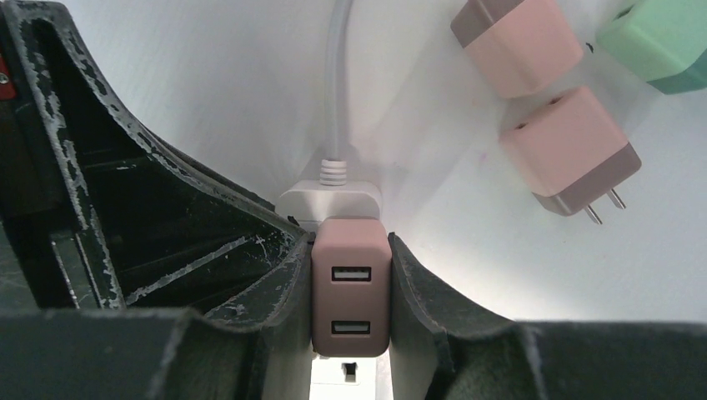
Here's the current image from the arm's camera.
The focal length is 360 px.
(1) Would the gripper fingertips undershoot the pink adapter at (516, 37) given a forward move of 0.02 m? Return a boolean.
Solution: True
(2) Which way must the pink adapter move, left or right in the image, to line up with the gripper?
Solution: Left
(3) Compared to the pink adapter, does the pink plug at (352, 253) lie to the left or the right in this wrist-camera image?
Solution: Left
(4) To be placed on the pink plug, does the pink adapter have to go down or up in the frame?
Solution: Down
